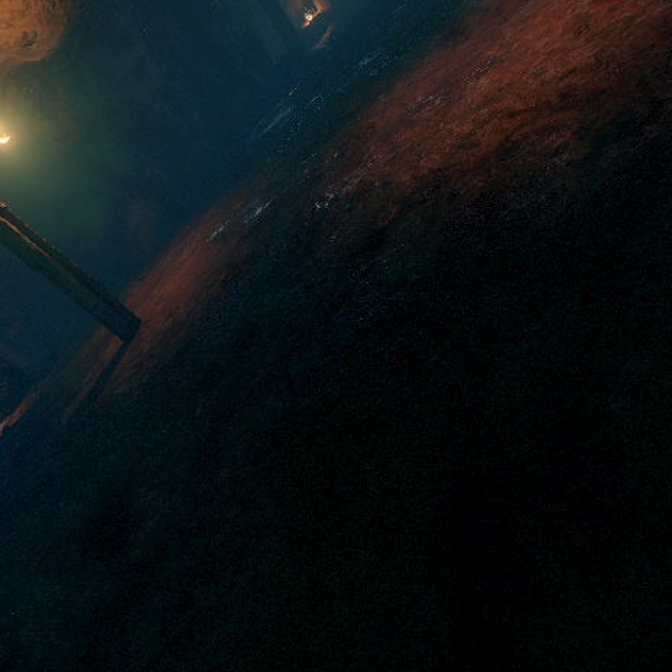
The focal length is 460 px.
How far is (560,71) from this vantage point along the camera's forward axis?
16.6ft

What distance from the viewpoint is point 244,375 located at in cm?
474

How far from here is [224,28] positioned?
16.1m

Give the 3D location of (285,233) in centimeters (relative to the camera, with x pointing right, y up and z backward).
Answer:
(-78, 145, -688)

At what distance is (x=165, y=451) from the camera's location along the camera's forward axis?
4736 millimetres

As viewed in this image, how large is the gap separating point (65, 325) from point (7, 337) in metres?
2.37

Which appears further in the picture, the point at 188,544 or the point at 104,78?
the point at 104,78

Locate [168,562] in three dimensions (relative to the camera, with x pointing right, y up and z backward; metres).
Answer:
(-1.36, -1.83, -3.43)

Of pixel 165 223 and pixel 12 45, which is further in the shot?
pixel 165 223

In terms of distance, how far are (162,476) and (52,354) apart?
9.92m

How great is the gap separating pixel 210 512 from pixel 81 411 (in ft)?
17.3

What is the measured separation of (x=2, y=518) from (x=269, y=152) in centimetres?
911

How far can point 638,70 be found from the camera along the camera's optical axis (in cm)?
428

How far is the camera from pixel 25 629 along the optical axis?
155 inches

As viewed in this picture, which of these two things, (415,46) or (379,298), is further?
(415,46)

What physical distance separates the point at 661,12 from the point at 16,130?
43.2 feet

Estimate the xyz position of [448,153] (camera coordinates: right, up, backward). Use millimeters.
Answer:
(1172, 1922, -5397)

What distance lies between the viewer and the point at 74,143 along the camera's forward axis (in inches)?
498

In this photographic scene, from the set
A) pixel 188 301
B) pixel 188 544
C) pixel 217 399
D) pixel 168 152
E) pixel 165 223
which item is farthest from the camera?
pixel 168 152

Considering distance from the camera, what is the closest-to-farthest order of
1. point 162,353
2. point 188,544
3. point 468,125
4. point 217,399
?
point 188,544
point 217,399
point 468,125
point 162,353

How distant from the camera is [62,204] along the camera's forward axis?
13865mm

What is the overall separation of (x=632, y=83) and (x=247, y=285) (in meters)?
4.46

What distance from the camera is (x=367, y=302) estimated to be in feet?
13.8
